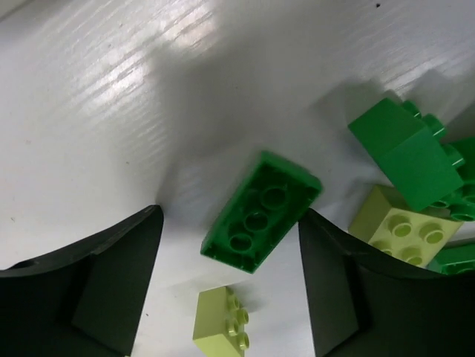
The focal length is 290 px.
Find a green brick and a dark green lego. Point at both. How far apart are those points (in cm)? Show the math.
Green brick: at (457, 259), depth ≈ 15.3 cm
Dark green lego: at (274, 196), depth ≈ 13.4 cm
Offset in the image plane ≈ 10.5 cm
Depth offset = 15.3 − 13.4 = 1.9 cm
Straight-line distance = √(offset in the image plane² + depth offset²) = √(10.5² + 1.9²) = 10.7 cm
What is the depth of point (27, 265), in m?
0.075
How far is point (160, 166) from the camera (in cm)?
13.7
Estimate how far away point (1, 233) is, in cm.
16.1
